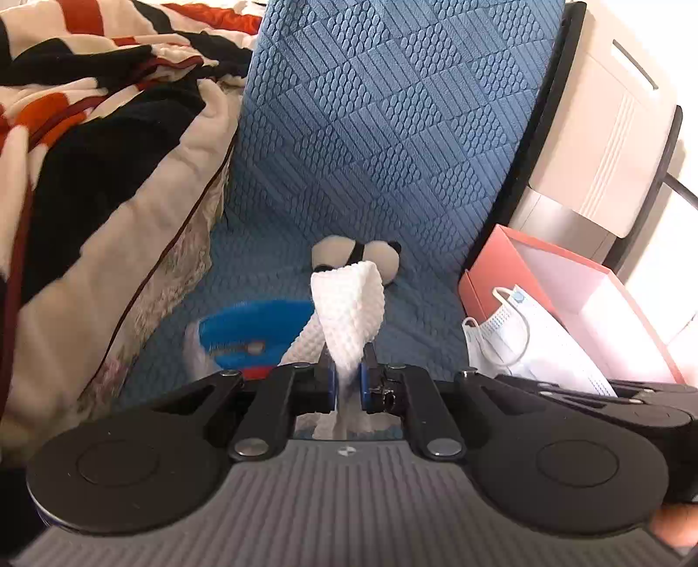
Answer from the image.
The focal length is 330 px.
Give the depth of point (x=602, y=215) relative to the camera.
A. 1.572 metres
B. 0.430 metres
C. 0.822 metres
B. 0.430 metres
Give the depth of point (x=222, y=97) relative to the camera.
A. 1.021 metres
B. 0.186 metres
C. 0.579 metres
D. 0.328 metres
D. 0.328 metres
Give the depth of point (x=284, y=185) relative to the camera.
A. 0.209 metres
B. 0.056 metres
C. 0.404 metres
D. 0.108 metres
C. 0.404 metres
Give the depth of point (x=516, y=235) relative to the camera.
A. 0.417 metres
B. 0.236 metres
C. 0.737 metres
A. 0.417 metres
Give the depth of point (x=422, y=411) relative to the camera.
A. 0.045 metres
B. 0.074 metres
B. 0.074 metres
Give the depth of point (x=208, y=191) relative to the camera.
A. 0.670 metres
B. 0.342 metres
B. 0.342 metres
